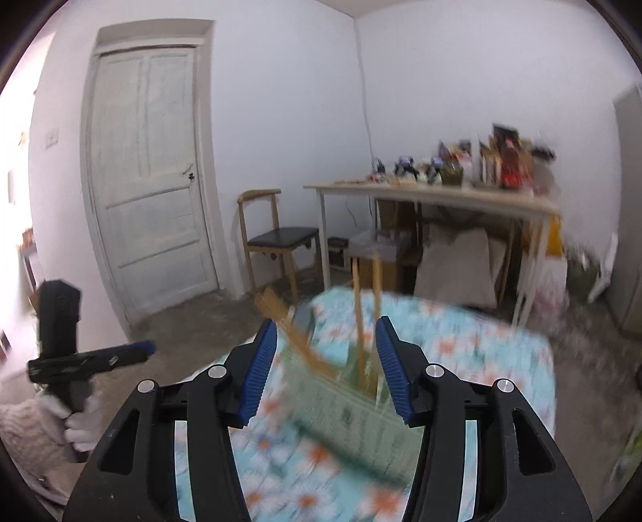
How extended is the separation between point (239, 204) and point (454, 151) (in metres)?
1.515

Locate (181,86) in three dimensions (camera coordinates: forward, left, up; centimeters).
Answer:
(115.0, 101.9, 123.4)

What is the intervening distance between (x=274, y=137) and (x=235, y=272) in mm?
1005

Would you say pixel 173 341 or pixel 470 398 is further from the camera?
pixel 173 341

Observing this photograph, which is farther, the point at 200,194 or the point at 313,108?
the point at 313,108

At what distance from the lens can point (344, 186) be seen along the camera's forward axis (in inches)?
44.80

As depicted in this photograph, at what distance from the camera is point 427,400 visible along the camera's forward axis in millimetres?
65

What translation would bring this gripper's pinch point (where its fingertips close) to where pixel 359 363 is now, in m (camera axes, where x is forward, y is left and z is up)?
(0.111, -0.031, -0.067)

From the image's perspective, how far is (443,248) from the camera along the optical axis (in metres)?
1.270

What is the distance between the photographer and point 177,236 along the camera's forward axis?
147.2 centimetres

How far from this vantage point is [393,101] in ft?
6.417

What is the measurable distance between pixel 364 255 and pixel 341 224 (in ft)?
3.194

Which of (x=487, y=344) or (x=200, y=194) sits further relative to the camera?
(x=200, y=194)

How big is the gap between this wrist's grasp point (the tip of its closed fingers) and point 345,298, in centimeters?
46.6

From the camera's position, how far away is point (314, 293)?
5.422 feet

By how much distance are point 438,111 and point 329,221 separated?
4.681ft

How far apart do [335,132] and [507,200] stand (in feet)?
5.662

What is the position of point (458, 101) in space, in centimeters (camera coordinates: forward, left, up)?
(153.3, -110.5, 137.1)

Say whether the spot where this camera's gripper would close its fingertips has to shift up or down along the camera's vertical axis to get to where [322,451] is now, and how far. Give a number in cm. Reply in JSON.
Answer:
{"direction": "down", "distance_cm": 19.4}

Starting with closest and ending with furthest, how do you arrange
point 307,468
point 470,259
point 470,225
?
1. point 307,468
2. point 470,259
3. point 470,225

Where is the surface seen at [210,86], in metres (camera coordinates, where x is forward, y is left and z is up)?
(1.135, 0.748, 1.126)

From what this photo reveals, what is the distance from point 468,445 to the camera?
0.211 m

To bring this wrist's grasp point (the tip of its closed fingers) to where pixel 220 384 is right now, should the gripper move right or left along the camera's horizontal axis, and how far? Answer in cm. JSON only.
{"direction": "left", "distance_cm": 3.6}

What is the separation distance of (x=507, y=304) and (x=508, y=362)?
127.7 centimetres

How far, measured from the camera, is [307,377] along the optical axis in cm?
21.8

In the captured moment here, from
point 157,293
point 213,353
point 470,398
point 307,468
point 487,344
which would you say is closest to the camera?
point 470,398

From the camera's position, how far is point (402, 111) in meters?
1.937
